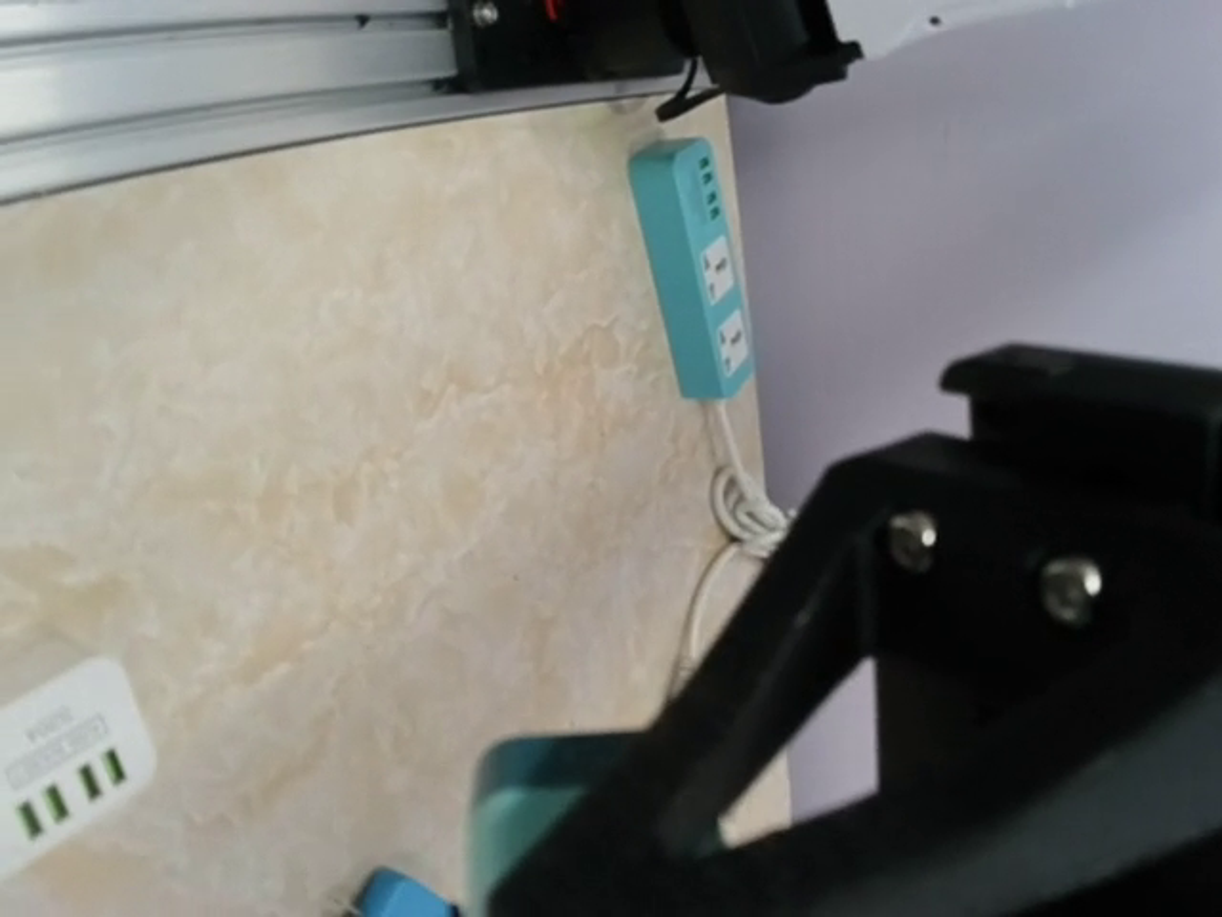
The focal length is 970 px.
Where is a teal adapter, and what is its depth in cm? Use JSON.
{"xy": [676, 186], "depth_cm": 53.5}
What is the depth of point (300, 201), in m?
0.36
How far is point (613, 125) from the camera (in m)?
0.53
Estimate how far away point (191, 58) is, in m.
0.31
